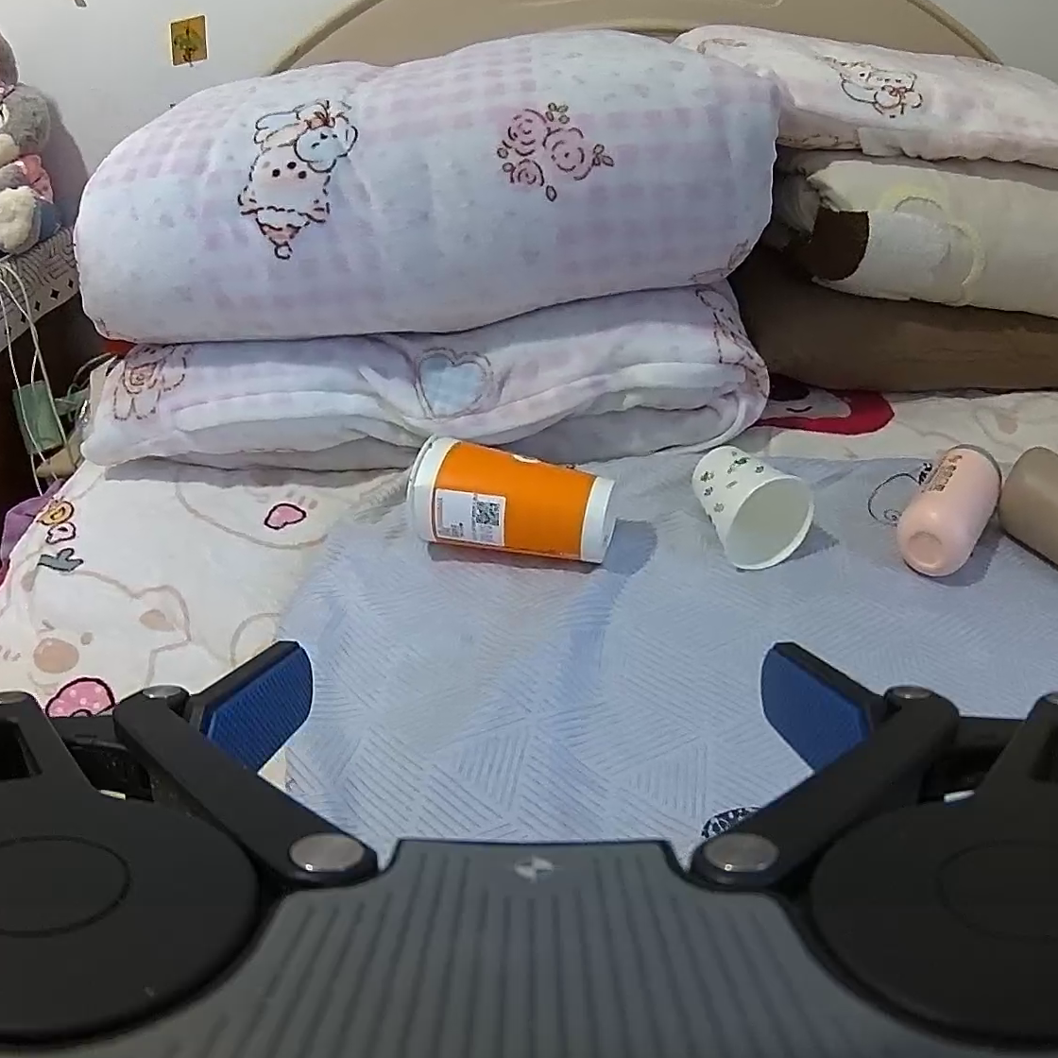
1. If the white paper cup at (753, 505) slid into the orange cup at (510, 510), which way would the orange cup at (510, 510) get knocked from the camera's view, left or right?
left
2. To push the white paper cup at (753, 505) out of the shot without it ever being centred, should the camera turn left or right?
left
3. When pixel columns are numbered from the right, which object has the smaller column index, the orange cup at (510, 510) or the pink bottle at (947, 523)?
the pink bottle
